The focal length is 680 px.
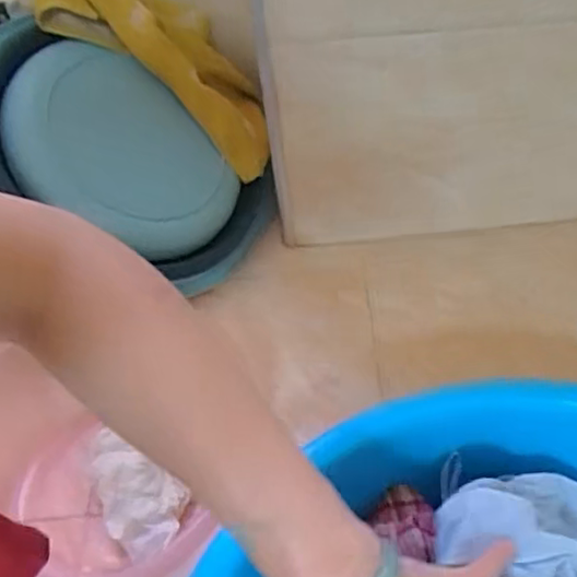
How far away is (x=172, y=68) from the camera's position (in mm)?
815

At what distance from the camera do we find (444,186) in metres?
0.82

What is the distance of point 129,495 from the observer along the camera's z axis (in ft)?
2.12

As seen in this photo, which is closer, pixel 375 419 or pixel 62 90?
pixel 375 419

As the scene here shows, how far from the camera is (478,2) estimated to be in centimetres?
63.0

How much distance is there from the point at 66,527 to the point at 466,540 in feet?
1.35

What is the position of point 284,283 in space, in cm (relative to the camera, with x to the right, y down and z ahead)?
(-0.3, -0.7, 85.0)

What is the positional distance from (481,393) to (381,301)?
301mm

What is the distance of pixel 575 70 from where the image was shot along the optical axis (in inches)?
27.97

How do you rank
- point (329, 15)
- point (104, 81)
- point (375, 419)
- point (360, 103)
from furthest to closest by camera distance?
point (104, 81) > point (360, 103) > point (329, 15) > point (375, 419)

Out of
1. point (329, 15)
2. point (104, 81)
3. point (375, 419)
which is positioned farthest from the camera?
point (104, 81)

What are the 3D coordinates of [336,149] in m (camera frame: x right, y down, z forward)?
(0.057, -0.164, 0.797)

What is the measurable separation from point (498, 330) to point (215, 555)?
45.6 cm

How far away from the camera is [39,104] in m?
0.83

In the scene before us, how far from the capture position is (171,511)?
650 mm

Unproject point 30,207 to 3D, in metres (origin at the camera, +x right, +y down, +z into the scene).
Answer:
(-0.121, -0.039, 0.337)

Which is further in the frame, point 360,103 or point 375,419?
point 360,103

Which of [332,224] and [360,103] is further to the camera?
[332,224]

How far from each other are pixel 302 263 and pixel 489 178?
25.6cm

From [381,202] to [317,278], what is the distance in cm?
12.3

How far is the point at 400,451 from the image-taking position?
52.8cm

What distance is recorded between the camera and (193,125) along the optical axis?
33.22 inches

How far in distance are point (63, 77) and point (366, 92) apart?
356mm
